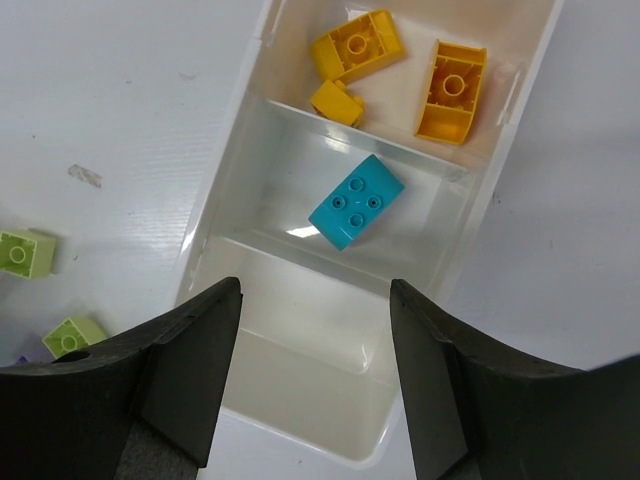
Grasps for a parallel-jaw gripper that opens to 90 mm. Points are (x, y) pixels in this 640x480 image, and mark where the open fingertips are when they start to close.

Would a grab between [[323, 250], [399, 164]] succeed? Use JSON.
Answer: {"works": false, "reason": "blocked"}

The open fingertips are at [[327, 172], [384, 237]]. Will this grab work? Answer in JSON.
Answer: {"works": true}

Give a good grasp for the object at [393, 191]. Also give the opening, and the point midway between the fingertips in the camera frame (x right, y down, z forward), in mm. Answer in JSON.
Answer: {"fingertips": [[329, 177], [383, 231]], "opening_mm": 54, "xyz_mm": [20, -23, 276]}

